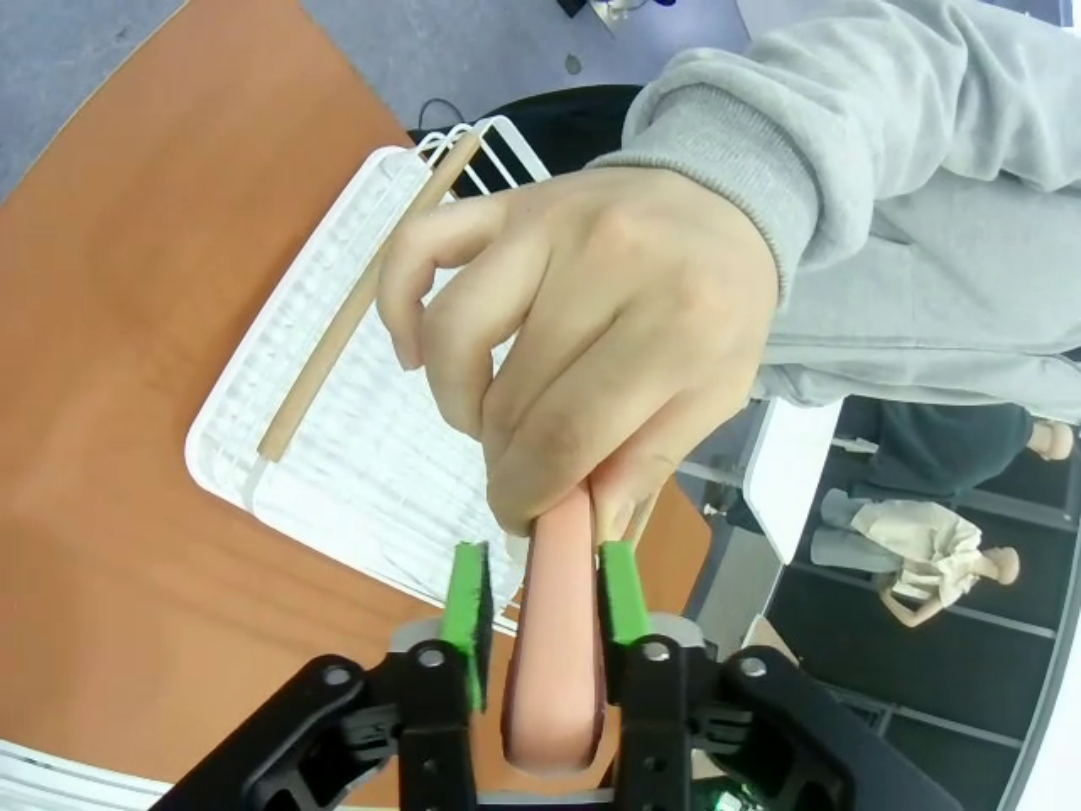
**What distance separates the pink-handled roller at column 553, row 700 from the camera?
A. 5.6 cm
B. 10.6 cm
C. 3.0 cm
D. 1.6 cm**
B

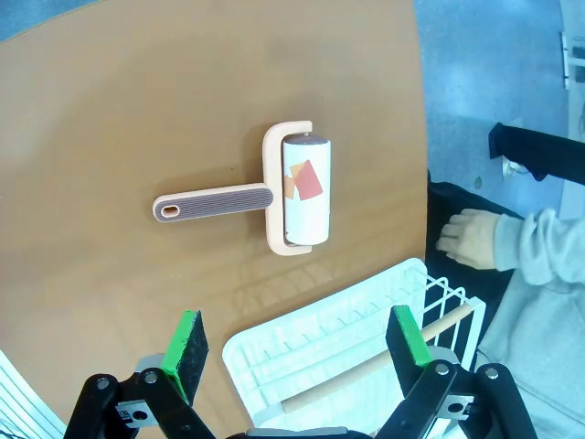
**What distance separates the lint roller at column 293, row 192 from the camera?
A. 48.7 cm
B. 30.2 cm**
B

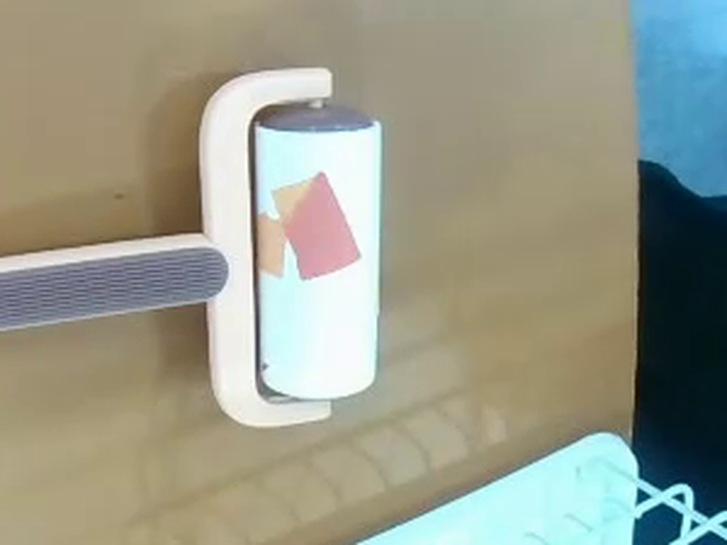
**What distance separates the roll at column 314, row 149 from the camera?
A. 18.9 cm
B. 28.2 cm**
B

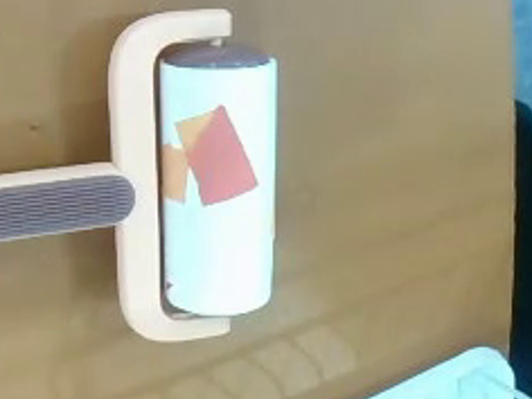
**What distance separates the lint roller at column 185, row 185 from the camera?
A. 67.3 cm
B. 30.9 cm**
B

